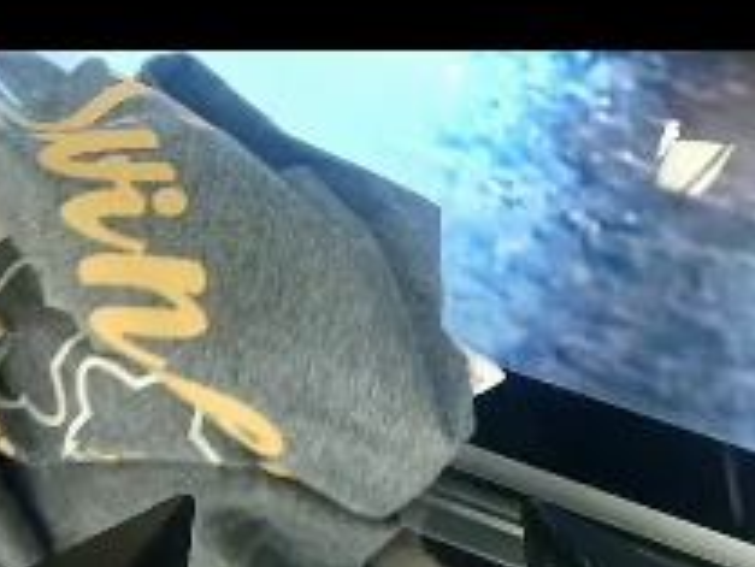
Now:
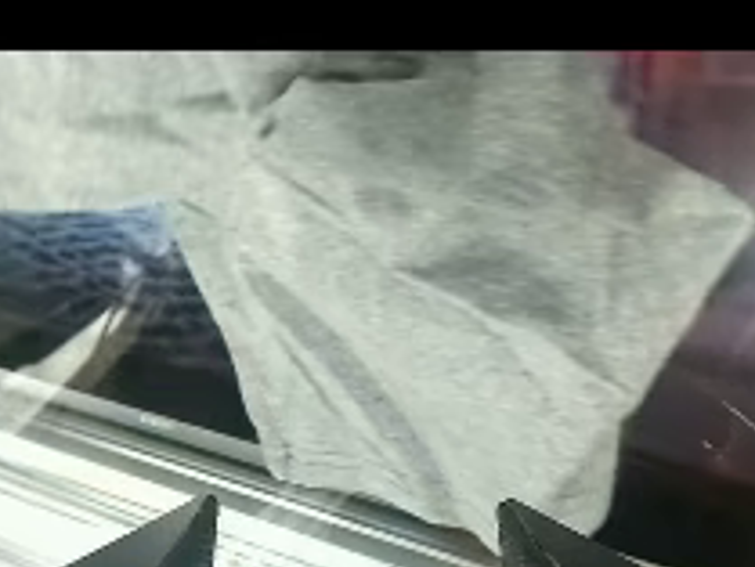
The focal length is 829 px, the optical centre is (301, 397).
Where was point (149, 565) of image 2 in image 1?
on the gripper
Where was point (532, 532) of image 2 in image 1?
on the gripper
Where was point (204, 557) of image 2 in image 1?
on the gripper
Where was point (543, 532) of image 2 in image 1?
on the gripper
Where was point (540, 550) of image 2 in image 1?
on the gripper
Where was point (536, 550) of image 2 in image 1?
on the gripper
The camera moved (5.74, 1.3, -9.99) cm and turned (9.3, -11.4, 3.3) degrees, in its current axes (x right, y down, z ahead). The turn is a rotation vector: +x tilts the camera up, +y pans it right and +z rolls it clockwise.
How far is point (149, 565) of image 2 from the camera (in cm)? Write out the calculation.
Match in image 1: it moves with the camera, so can't triangulate
Depth ~ 13.0 cm
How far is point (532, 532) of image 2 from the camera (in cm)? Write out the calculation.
Match in image 1: it moves with the camera, so can't triangulate
Depth ~ 15.2 cm
